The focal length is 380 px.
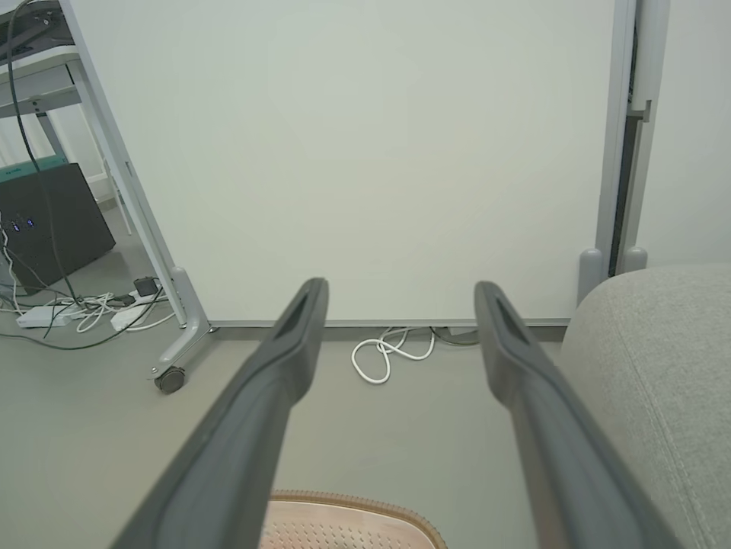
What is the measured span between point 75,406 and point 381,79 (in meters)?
1.038

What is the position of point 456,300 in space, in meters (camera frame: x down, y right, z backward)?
(0.059, 0.201, -0.817)

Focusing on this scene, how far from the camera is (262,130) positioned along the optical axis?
0.753 meters

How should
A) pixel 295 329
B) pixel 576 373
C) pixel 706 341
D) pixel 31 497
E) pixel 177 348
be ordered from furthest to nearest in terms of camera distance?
pixel 177 348, pixel 31 497, pixel 576 373, pixel 706 341, pixel 295 329

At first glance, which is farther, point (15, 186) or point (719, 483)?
point (15, 186)

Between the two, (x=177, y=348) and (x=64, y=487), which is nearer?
(x=64, y=487)

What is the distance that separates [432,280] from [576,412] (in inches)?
29.68

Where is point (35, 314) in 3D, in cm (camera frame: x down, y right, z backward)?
(14.6, -120.7, -144.3)

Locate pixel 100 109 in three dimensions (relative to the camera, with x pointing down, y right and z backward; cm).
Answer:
(-35.7, -57.3, -84.2)

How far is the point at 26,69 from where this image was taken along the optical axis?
91.7 cm

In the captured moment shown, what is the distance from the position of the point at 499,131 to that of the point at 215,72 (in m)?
0.540

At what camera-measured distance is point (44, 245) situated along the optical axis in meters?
1.752

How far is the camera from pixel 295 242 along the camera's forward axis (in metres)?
0.859

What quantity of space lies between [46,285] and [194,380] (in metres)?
1.275

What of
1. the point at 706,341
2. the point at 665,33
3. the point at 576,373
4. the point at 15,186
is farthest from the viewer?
the point at 15,186

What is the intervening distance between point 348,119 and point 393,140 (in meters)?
0.092

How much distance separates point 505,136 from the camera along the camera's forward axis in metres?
0.631

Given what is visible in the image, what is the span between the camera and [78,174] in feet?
6.578

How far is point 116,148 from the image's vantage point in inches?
34.06

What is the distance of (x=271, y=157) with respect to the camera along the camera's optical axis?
2.542ft

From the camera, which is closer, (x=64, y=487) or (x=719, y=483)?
(x=719, y=483)

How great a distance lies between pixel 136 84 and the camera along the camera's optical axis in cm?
77.8

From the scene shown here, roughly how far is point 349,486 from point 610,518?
664 millimetres
